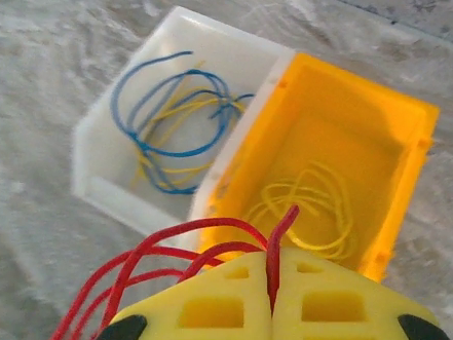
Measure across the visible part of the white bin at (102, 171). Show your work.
Actual span ≈ 18.7 cm
Edge pixels: (102, 211), (229, 26)
Apparent span = √((229 − 102)² + (211 − 26)²) = 224 px
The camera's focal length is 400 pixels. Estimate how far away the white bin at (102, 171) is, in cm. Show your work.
Depth = focal length × actual span / apparent span = 400 × 18.7 / 224 = 33.4 cm
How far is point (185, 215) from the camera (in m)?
0.330
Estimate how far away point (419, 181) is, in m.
0.356
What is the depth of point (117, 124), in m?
0.331
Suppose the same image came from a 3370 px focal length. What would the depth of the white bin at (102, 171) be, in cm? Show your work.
Depth = focal length × actual span / apparent span = 3370 × 18.7 / 224 = 281.3 cm
